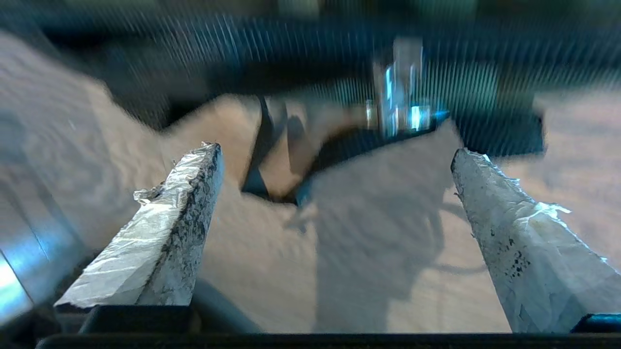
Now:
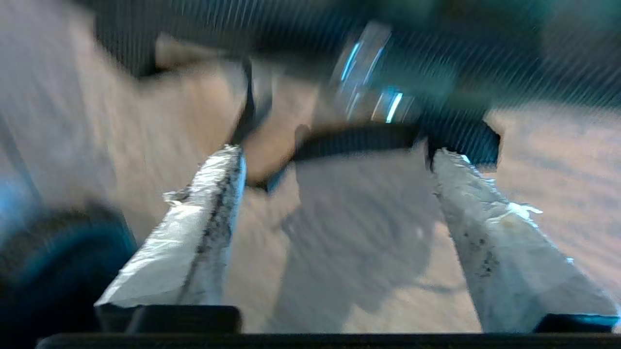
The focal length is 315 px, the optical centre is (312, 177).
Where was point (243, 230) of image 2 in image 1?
[278, 241]
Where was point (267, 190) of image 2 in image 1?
[297, 204]
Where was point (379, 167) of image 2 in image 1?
[408, 163]
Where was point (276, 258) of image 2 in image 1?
[318, 267]
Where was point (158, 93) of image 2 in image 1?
[176, 127]
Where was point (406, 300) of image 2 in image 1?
[457, 290]
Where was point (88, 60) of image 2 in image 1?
[104, 107]
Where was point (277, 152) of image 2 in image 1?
[302, 165]
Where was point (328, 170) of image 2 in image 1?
[356, 174]
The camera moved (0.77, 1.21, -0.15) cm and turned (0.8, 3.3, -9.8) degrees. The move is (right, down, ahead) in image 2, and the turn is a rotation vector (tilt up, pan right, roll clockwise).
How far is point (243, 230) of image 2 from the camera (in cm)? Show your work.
Match in image 1: (278, 241)
Lens distortion: small
Corrected for the turn = (278, 241) rotated by (-0.8, -3.3, 9.8) degrees = (249, 238)
Parallax in y = 238 - 230 = 8 px, too small to triangulate
Depth by eye ≈ 33.3 cm
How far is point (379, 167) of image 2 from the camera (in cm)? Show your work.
Match in image 1: (408, 163)
Lens distortion: small
Corrected for the turn = (408, 163) rotated by (-0.8, -3.3, 9.8) degrees = (389, 182)
Parallax in y = 182 - 167 = 15 px
Pixels from centre = 182 - 177 = 5 px
Depth = (focal length * move down - pixels from centre * move ahead) / parallax = (315 * 1.21 - 5 * (-0.15)) / 15 = (381.15 - (-0.75)) / 15 = 381.9 / 15 = 25.5 cm
